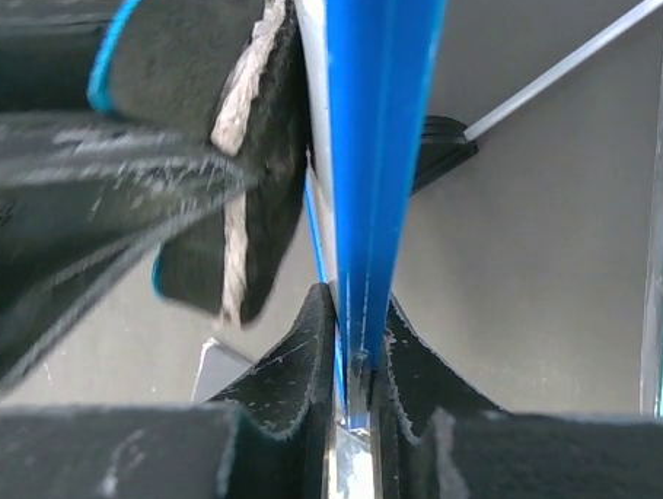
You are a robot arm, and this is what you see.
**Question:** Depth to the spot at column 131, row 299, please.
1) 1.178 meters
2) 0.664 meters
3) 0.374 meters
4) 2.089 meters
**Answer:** 3) 0.374 meters

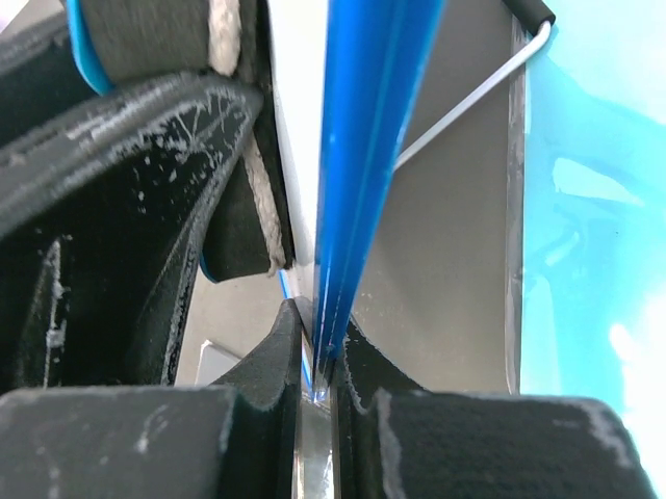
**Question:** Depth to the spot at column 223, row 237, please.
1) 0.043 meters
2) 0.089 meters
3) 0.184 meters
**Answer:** 2) 0.089 meters

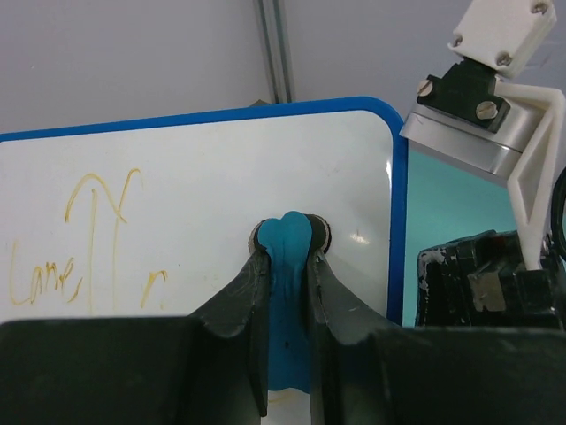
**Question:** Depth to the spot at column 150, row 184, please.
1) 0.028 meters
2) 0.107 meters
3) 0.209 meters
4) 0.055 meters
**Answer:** 3) 0.209 meters

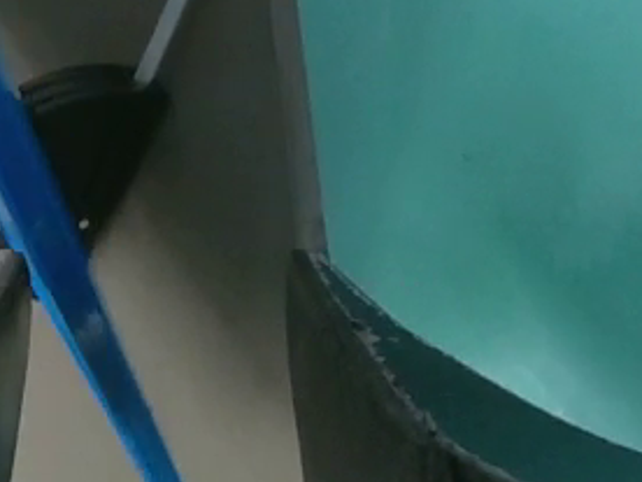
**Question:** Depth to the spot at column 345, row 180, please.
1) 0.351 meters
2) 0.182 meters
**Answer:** 2) 0.182 meters

